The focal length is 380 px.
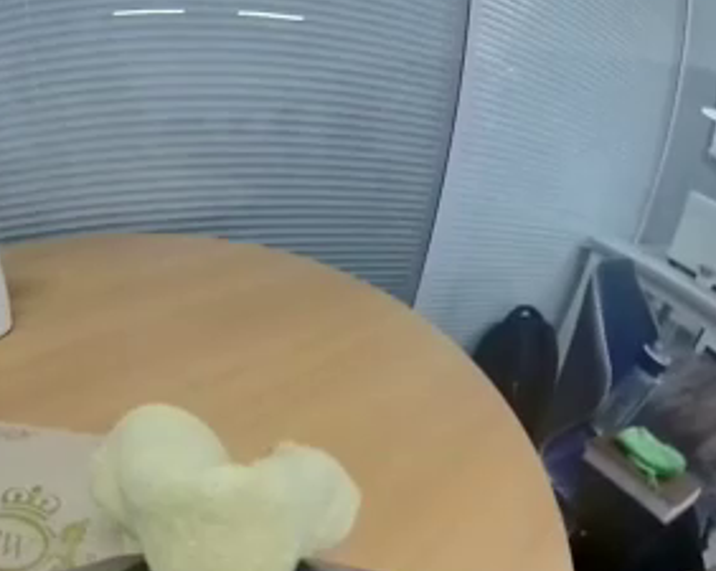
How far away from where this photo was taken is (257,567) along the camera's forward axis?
0.071 metres

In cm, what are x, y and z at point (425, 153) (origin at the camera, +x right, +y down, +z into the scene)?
(17.3, -32.6, 99.4)

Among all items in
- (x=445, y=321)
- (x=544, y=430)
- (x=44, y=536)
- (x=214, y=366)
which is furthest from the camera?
(x=445, y=321)

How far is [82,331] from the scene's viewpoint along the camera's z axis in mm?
344

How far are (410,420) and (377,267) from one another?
0.756m

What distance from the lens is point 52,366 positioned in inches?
11.00

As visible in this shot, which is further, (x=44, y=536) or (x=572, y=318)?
(x=572, y=318)

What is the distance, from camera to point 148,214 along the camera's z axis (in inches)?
28.69

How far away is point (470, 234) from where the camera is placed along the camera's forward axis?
46.06 inches

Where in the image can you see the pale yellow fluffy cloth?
(217, 480)

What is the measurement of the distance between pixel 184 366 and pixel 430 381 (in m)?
0.243

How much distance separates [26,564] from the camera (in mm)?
95

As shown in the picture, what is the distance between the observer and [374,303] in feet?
1.764

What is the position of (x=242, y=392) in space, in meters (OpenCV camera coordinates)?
(-0.097, 0.091, 0.309)

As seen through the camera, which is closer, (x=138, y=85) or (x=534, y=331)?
(x=138, y=85)

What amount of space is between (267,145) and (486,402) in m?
0.667

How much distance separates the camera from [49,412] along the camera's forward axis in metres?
0.228

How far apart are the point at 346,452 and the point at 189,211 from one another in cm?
67.3
